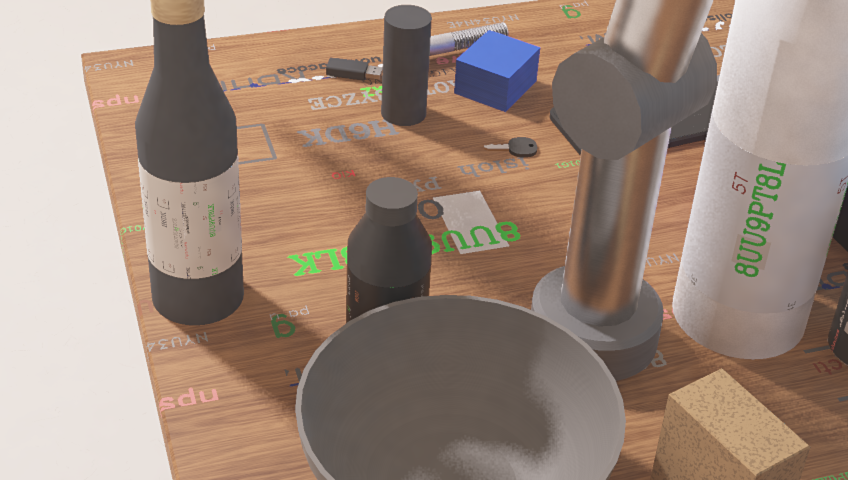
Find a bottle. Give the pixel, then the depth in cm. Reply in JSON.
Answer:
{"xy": [189, 174], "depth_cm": 85.2}

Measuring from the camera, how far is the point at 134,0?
2.790 meters

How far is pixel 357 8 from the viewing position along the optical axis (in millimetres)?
2806

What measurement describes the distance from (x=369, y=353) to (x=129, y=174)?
0.288 metres

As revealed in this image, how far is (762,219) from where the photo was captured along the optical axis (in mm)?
859

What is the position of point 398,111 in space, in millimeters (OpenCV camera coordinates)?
(-19, -98, 1103)

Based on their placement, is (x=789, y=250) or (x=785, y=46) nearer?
(x=785, y=46)

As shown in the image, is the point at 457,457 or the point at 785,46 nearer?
the point at 785,46

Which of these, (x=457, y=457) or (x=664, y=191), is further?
(x=664, y=191)

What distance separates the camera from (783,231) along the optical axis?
0.862 metres

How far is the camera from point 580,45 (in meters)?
1.213

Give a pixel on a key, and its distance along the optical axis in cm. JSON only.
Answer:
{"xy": [516, 147], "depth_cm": 109.1}

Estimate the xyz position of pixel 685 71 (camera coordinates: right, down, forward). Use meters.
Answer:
(0.142, -0.092, 0.788)

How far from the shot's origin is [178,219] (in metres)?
0.874

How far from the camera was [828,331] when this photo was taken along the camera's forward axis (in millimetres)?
953

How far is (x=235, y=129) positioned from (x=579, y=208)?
0.688 ft

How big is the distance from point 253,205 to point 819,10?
1.403 feet

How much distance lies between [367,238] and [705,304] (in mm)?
227

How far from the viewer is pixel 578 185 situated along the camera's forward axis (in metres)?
0.850
